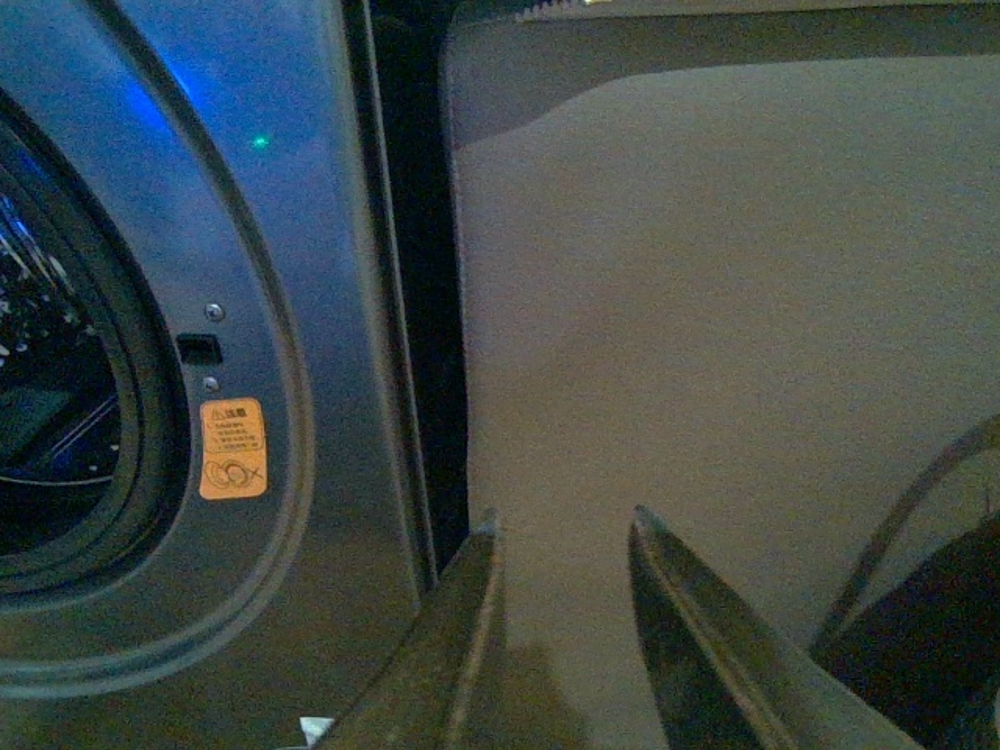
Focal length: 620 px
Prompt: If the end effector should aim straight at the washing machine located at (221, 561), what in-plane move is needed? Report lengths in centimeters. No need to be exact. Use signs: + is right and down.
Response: -17, 20

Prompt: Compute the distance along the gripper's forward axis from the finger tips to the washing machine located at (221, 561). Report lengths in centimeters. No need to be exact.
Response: 18

